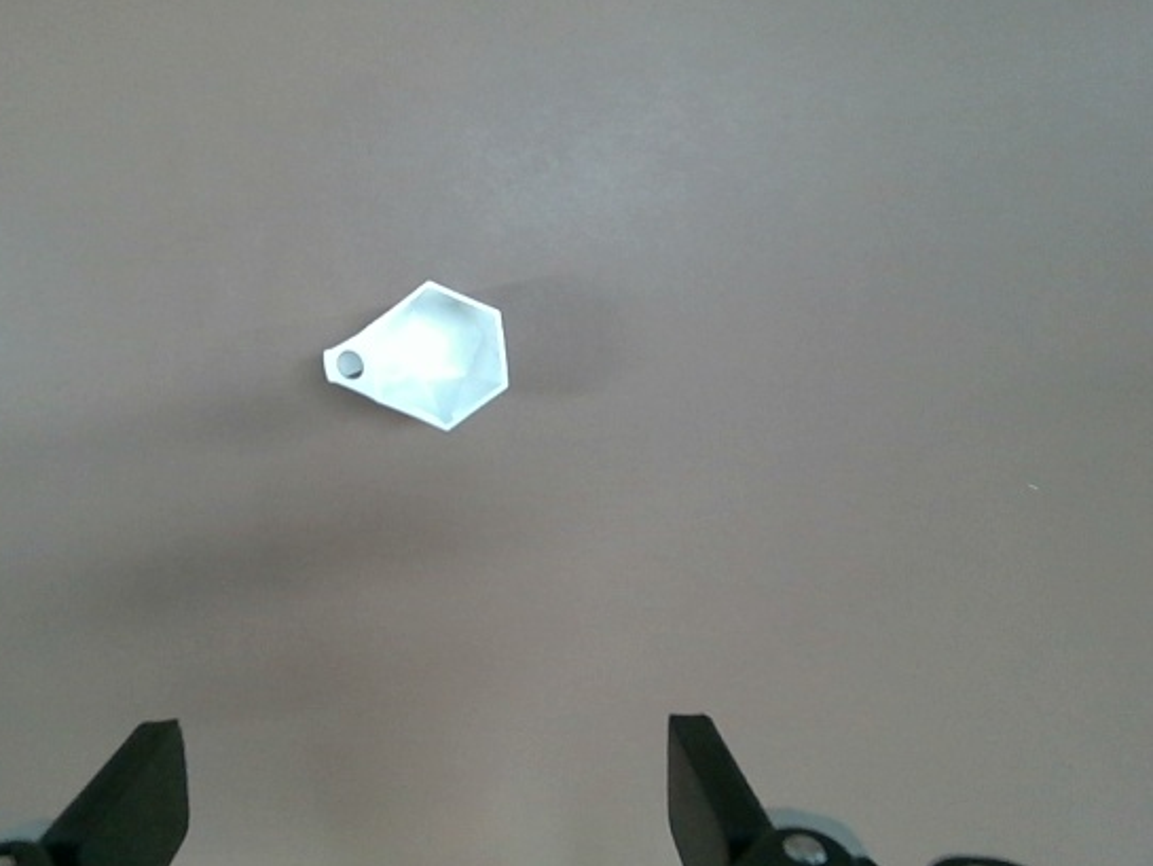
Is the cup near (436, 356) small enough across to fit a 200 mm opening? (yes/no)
yes
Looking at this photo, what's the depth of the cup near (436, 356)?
53.7 cm
